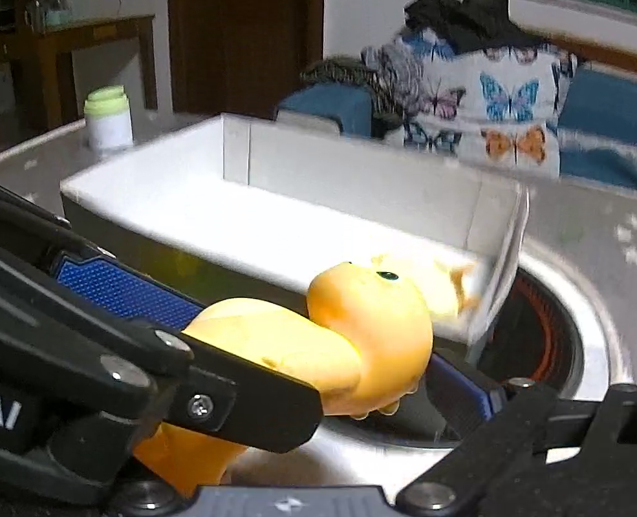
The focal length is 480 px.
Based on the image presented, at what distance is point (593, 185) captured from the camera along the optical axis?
21.76 inches

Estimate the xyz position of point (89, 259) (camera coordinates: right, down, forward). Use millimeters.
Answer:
(-67, 1, 130)

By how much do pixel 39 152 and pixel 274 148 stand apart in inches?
15.41

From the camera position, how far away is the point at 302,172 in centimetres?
42.7

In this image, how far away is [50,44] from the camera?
173.2 centimetres

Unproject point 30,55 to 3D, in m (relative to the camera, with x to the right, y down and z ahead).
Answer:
(-1.289, -0.912, 1.743)

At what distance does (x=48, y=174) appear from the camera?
51.3 centimetres

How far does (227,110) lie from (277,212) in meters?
2.357

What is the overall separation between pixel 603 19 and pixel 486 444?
2.564m

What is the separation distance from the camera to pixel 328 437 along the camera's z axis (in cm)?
23.3

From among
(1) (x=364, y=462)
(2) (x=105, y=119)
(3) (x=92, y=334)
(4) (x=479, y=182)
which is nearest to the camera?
(3) (x=92, y=334)

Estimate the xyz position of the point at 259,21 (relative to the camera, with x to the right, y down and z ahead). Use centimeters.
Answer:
(-29.3, -123.0, 227.7)

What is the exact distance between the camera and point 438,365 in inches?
5.17

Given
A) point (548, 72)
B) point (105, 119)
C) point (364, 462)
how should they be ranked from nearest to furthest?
1. point (364, 462)
2. point (105, 119)
3. point (548, 72)

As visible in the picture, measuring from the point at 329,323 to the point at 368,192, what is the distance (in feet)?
0.928

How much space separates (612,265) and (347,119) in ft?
3.497

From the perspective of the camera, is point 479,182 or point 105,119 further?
point 105,119

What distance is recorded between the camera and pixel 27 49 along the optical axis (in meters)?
1.746

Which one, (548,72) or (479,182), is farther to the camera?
(548,72)

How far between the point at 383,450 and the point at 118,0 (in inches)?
110.95

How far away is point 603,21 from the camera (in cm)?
186.1

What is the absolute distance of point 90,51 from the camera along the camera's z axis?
96.52 inches

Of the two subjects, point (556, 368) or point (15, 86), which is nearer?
point (556, 368)
